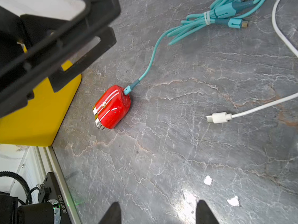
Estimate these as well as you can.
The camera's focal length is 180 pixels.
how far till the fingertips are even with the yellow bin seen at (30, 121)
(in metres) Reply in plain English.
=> The approach-axis offset between the TCP and the yellow bin seen at (30, 121) is 0.287 m.
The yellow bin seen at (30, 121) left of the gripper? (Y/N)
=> Y
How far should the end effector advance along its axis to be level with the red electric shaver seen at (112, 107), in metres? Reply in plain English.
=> Ignoring sideways offset, the red electric shaver seen at (112, 107) is ahead of the fingertips along the gripper's pointing direction by 0.187 m.
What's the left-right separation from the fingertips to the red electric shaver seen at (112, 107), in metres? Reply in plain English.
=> The lateral shift required before the jaws line up with the red electric shaver seen at (112, 107) is 0.068 m left.
